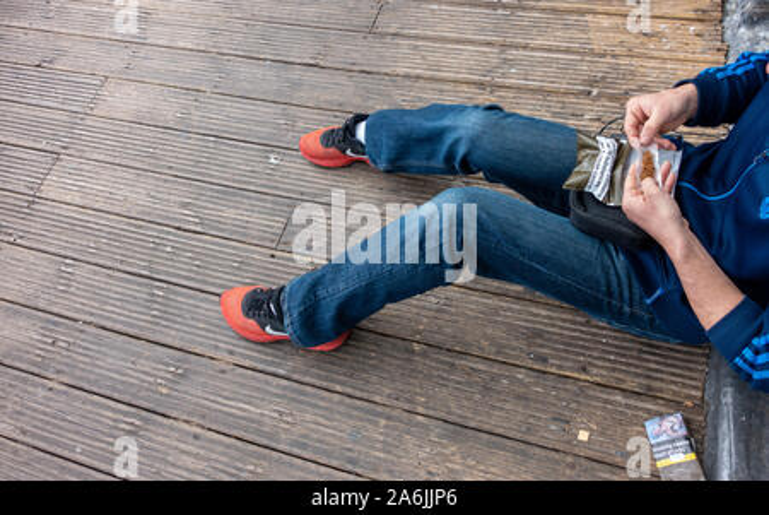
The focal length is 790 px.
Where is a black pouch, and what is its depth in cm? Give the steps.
Position in the image: (605, 216)
Endpoints: (583, 171), (629, 248)
Apparent size = sqrt((629 - 583)**2 + (248 - 171)**2) = 90 px
Actual size ~ 14.4 cm
Distance from the camera = focal length * actual size / apparent size = 790 * 14.4 / 90 = 126.4 cm
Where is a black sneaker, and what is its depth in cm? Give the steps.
Position in the image: (335, 144)
Endpoints: (303, 153), (358, 139)
Apparent size = sqrt((358 - 303)**2 + (153 - 139)**2) = 57 px
Actual size ~ 12.4 cm
Distance from the camera = focal length * actual size / apparent size = 790 * 12.4 / 57 = 171.9 cm
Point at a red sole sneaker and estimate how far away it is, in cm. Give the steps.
Position in the image: (253, 327)
Endpoints: (219, 305), (332, 349)
Apparent size = sqrt((332 - 219)**2 + (349 - 305)**2) = 121 px
Actual size ~ 23.8 cm
Distance from the camera = focal length * actual size / apparent size = 790 * 23.8 / 121 = 155.4 cm
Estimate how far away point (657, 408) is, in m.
1.407
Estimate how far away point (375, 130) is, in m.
1.620
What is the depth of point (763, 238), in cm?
114.4
